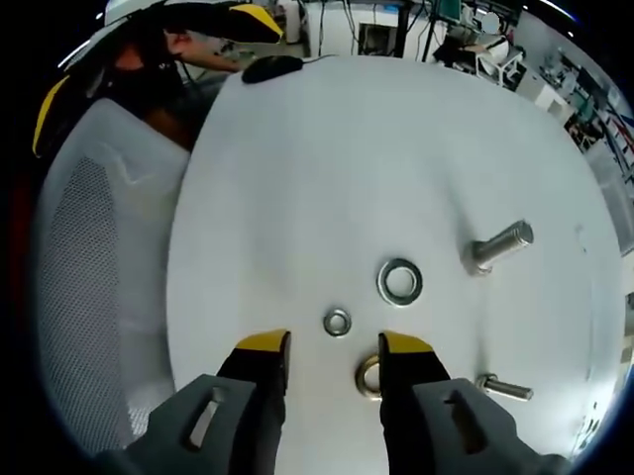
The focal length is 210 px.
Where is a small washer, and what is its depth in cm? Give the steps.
Pixel: (337, 321)
Edges: (323, 322), (351, 322)
Span in pixels = 351 - 323 = 28 px
Real span ≈ 1.9 cm
Distance = focal length · real span / span in pixels = 210 · 1.9 / 28 = 14.2 cm
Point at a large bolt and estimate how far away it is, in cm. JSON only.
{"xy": [498, 245], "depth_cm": 10.9}
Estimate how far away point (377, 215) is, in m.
0.166
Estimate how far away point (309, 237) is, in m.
0.161
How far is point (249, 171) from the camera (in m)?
0.190
